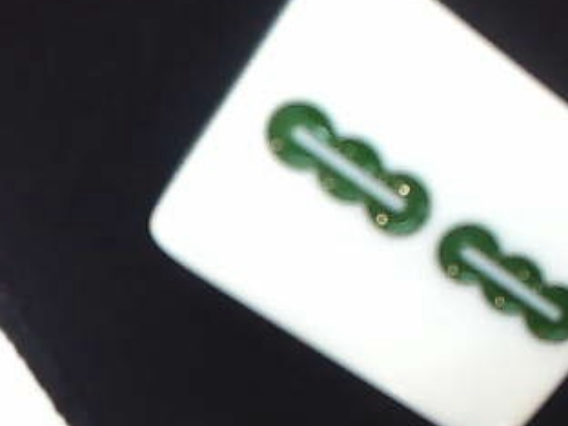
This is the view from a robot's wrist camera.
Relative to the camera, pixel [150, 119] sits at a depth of 99 millimeters.
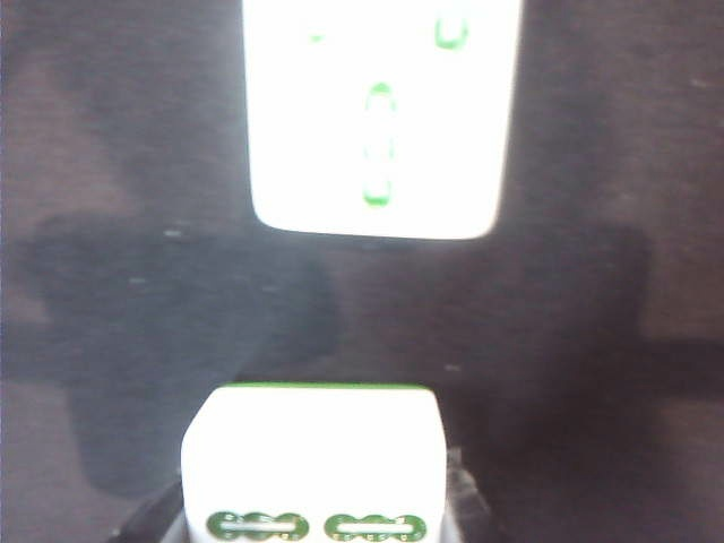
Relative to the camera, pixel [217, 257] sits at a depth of 96 millimeters.
